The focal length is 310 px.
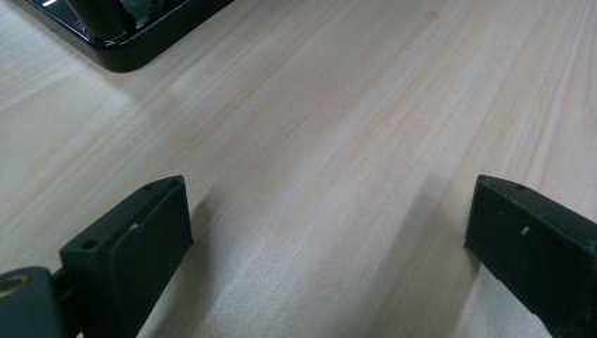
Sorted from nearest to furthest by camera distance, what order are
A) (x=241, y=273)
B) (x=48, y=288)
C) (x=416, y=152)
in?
(x=48, y=288) → (x=241, y=273) → (x=416, y=152)

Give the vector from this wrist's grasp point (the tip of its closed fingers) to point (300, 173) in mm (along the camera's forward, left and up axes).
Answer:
(-4, 9, 6)

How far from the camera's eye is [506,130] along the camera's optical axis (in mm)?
120

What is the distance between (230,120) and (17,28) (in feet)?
0.385

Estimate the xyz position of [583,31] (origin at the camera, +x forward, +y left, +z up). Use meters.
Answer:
(0.147, -0.137, 0.066)

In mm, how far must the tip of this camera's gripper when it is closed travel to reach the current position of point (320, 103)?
36

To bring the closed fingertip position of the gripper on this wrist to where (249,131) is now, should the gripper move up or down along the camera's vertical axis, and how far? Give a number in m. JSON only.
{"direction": "up", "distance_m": 0.022}

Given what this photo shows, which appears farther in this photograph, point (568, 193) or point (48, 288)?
point (568, 193)

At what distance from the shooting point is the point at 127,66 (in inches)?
5.08

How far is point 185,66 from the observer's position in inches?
5.24

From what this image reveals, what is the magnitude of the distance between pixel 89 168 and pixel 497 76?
169 millimetres

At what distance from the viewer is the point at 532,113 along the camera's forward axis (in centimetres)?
12.4

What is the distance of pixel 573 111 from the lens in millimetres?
124

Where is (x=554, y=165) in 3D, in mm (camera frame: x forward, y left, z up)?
(113, -95, 1)

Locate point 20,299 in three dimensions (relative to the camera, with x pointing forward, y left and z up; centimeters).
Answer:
(4.8, 4.4, -2.1)

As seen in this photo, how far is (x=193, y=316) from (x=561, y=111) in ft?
0.515

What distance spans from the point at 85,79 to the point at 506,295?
17.6 cm

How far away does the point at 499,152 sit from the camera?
0.115m

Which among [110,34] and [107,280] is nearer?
[107,280]

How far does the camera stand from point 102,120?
0.120 m

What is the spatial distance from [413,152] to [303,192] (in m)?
0.044

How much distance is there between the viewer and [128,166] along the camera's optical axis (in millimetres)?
110

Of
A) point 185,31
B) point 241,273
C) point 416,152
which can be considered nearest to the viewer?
point 241,273

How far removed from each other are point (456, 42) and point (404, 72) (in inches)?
1.33

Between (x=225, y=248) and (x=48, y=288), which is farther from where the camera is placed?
(x=225, y=248)

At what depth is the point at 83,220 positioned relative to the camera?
10.1 cm

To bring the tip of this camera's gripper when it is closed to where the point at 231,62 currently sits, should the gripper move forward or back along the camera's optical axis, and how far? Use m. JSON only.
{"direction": "forward", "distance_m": 0.021}
